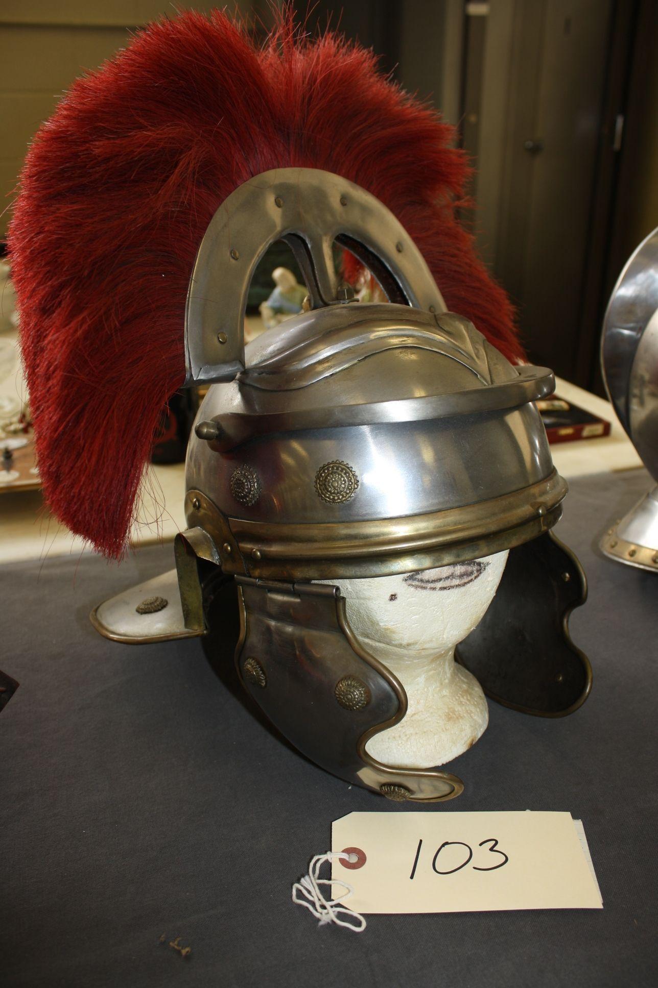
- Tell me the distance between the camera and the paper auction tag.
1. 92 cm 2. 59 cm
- 2
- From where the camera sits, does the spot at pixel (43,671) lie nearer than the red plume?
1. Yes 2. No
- 2
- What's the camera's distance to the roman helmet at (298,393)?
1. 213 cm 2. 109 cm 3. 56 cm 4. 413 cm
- 3
